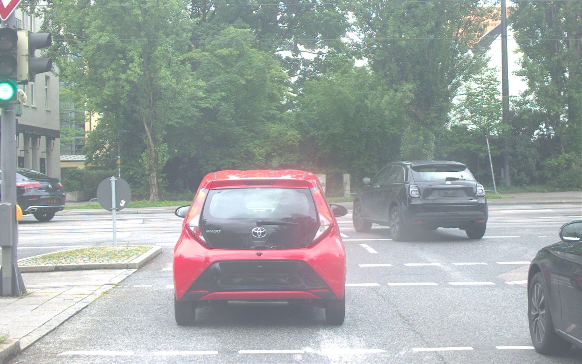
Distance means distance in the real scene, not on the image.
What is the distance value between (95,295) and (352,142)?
125 ft

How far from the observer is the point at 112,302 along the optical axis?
11525 mm

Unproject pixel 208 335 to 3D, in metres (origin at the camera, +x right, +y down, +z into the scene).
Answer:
(-0.72, 1.40, 9.32)

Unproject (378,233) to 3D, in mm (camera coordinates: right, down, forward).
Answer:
(1893, 1156, 21962)

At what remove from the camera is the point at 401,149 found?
49.9 metres

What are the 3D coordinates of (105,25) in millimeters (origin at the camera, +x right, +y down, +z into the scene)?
(-7176, -5933, 40501)

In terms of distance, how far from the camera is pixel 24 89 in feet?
202

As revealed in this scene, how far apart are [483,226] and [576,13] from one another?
3151 centimetres

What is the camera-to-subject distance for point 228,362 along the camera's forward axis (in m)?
8.11

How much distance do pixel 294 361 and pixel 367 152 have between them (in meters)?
41.8

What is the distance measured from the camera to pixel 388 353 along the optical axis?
848 centimetres

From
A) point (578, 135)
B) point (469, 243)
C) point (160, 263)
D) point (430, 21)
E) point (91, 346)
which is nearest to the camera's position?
point (91, 346)

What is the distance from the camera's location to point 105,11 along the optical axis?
134 ft

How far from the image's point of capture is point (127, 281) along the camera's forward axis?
44.3 ft

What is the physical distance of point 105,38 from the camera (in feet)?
133

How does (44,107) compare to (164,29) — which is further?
(44,107)

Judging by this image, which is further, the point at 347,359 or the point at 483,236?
the point at 483,236

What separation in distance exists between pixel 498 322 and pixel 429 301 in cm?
146

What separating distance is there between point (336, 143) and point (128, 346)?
137 ft

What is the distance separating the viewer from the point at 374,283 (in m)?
13.4

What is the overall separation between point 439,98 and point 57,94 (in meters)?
34.3

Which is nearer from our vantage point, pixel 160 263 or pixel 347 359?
pixel 347 359

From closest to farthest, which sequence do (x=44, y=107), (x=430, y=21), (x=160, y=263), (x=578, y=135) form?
(x=160, y=263), (x=430, y=21), (x=578, y=135), (x=44, y=107)
